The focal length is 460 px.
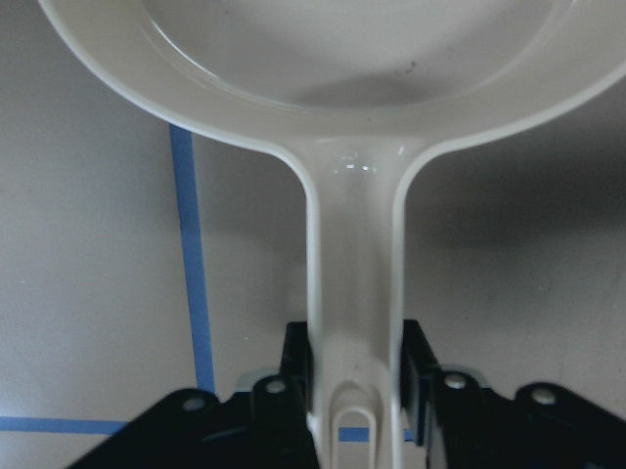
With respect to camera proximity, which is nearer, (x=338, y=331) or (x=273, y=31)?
(x=338, y=331)

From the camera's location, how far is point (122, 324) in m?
0.23

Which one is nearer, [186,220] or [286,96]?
[286,96]

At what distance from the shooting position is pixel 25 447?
0.843 ft

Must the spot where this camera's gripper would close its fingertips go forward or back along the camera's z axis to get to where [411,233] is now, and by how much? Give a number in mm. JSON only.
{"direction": "forward", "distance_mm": 52}

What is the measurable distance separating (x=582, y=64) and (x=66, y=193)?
22.2 centimetres

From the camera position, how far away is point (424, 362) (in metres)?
0.12

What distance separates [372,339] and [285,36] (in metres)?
0.12

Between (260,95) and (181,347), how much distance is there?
132mm

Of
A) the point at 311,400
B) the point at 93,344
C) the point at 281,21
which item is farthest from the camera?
the point at 93,344

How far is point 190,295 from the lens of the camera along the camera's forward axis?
0.739 ft

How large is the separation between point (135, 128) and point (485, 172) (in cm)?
15.6

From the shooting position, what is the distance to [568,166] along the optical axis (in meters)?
0.20

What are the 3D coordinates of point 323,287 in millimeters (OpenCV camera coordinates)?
(1, 19, 156)

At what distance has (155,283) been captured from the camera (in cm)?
22.4

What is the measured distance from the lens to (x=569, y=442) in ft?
0.30

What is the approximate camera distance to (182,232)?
21.6 centimetres

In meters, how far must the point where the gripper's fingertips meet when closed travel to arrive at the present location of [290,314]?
0.07

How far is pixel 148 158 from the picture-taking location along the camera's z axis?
0.21 meters

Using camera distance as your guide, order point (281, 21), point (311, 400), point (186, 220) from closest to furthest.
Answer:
point (311, 400) → point (281, 21) → point (186, 220)

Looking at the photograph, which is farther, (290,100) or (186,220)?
(186,220)

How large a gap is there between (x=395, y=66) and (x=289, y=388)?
0.444ft

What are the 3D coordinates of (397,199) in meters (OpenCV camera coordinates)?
(0.025, -0.011, 0.147)

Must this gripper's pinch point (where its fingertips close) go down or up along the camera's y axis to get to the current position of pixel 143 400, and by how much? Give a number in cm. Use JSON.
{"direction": "down", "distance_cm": 5.1}

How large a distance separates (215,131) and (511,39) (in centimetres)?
12.2

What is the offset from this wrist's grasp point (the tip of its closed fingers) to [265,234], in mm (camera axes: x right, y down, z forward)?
(-38, -38, 55)

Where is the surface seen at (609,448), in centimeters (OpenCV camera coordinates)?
(5.4, 4.1, 8.6)
